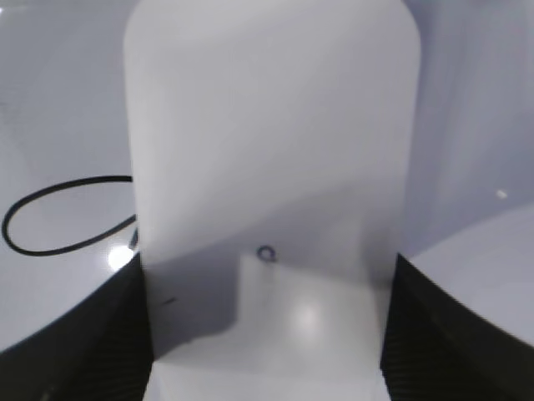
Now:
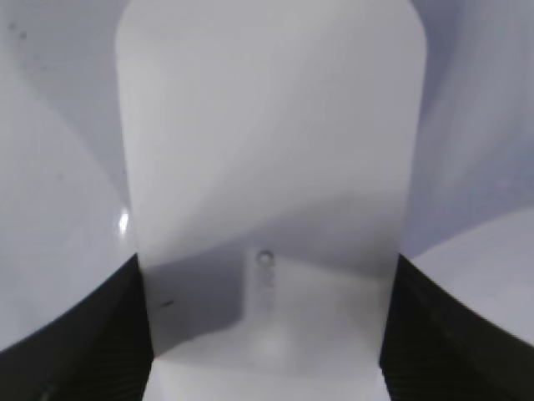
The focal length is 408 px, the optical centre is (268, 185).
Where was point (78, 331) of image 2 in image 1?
on the gripper
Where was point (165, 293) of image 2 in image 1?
moved
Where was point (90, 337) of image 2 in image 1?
on the gripper
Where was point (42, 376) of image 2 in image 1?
on the gripper
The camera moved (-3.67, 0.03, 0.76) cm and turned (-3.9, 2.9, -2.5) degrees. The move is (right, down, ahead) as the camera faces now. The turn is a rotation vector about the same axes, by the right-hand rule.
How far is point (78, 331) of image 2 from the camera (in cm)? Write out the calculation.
In image 1: it moves with the camera, so can't triangulate
Estimated depth: about 7.6 cm
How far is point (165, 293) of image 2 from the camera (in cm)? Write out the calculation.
In image 1: it moved, so can't triangulate
Estimated depth: about 10.0 cm
